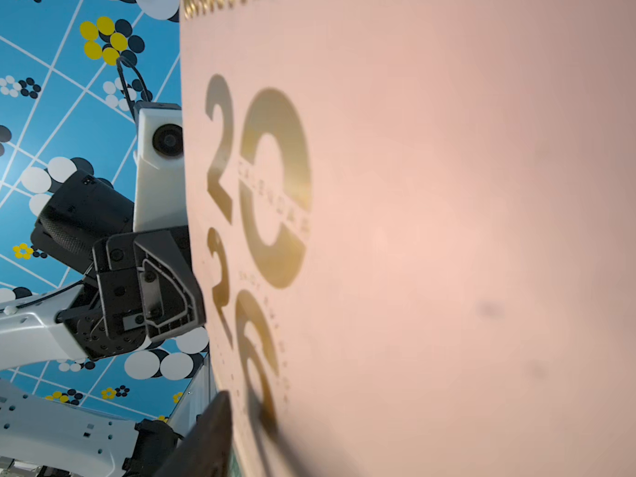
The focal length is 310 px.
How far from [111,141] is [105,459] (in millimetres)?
502

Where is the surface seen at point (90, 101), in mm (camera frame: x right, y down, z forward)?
(-428, -240, 551)

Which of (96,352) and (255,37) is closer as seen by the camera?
(255,37)

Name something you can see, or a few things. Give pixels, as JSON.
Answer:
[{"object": "cover", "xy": [464, 247]}]

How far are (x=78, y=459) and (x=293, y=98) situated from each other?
53.9cm

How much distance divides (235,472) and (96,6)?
70.3cm

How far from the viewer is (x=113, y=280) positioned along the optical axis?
0.20 m

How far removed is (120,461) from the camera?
0.42m

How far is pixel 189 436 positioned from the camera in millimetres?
76

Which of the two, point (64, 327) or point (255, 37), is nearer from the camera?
point (255, 37)

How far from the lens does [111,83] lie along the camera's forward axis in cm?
55.2

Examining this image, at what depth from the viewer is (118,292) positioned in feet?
0.65

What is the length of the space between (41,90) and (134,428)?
569 millimetres

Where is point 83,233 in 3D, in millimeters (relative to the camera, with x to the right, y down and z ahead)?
(-189, -4, 237)

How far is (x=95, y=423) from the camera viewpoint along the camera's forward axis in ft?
1.38

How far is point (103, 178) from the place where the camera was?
59.3cm

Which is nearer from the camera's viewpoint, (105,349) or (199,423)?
(199,423)

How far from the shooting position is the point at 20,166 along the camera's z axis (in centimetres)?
54.7
